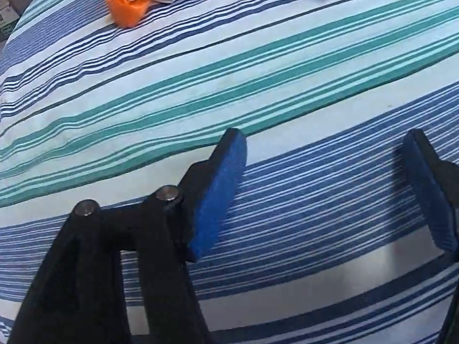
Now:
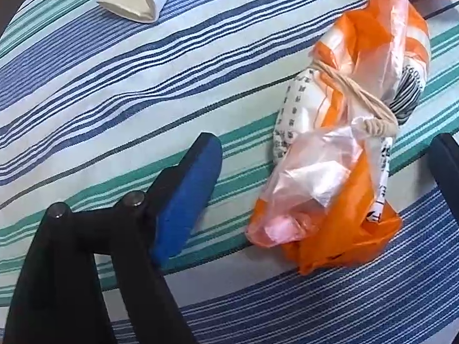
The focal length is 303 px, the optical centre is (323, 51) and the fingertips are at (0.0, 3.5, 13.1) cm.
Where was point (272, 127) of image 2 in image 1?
[193, 78]
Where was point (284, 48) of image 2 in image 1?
[223, 19]
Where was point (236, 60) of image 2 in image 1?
[186, 26]
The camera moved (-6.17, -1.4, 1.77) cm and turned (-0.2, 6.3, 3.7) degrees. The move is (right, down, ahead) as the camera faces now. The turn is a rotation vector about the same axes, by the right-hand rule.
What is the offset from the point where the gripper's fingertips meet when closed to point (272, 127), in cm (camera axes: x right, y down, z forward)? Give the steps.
In image 1: (193, 78)
Lens distortion: too large to triangulate
Estimated depth: about 12.4 cm
Right of the camera = (x - centre x) * depth / focal length = (272 - 323) * 12.4 / 303 = -2.1 cm
Down from the camera = (y - centre y) * depth / focal length = (127 - 51) * 12.4 / 303 = 3.1 cm
From the fingertips = (right, down, depth) - fingertips = (-2.1, 3.1, 12.4) - (0.0, 3.5, 13.1) = (-2.1, -0.4, -0.7) cm
Between the fingers? maybe
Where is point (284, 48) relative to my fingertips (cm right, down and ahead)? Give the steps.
In image 1: (223, 19)
Lens distortion: small
Corrected for the turn = (223, 19) rotated by (0.2, -6.3, -3.7) degrees = (182, 24)
Parallax in x = 182 - 284 = -102 px
Pixels from centre = 182 - 323 = -141 px
Depth = (focal length * move right - pixels from centre * move ahead) / parallax = (303 * (-6.17) - (-141) * 1.77) / (-102) = (-1869.51 - (-249.57)) / (-102) = -1619.94 / (-102) = 15.9 cm
Right of the camera = (x - centre x) * depth / focal length = (284 - 323) * 15.9 / 303 = -2.0 cm
Down from the camera = (y - centre y) * depth / focal length = (48 - 51) * 15.9 / 303 = -0.2 cm
From the fingertips = (right, down, depth) - fingertips = (-2.0, -0.2, 15.9) - (0.0, 3.5, 13.1) = (-2.0, -3.7, 2.8) cm
Between the fingers? no
